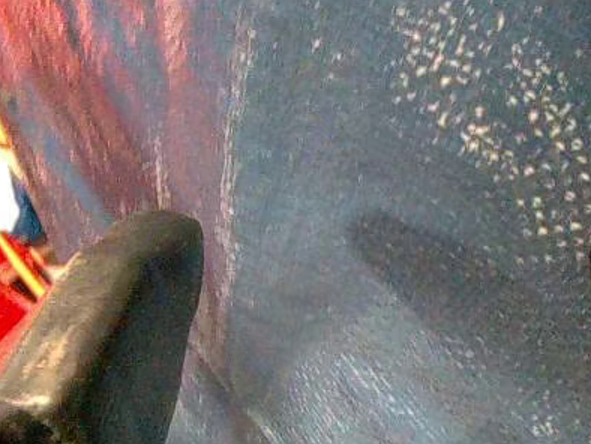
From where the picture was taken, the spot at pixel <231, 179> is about 172 millimetres away.
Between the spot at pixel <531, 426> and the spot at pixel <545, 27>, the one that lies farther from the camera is the spot at pixel <531, 426>.
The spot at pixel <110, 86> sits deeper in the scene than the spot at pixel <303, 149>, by 73 millimetres.
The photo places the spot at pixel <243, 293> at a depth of 201 millimetres.
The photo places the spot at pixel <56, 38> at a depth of 233 millimetres.
